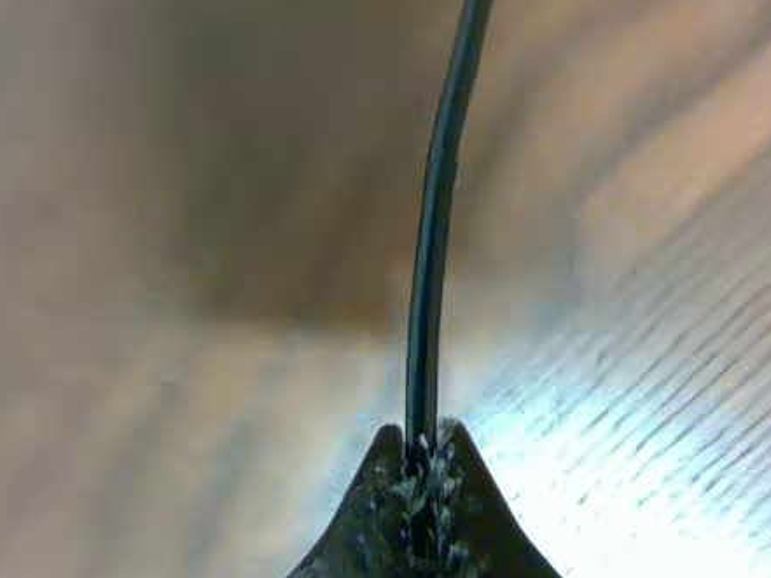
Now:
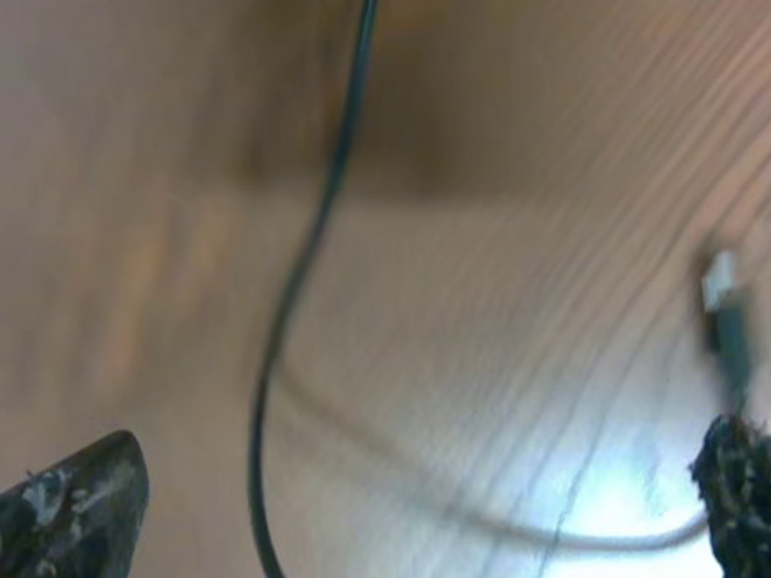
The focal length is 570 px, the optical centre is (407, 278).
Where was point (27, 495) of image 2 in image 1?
on the gripper
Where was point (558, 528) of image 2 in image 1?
out of view
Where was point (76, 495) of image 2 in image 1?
on the gripper
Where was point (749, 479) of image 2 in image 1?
on the gripper
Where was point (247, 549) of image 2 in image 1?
out of view
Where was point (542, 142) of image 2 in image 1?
out of view
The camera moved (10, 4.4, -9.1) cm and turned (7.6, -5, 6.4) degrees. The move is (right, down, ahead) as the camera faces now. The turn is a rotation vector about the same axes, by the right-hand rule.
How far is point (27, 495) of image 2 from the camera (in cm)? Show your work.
Match in image 1: it moves with the camera, so can't triangulate
Depth ~ 7.4 cm
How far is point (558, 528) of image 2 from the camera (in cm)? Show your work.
Match in image 1: out of view, so can't triangulate
Depth ~ 20.1 cm
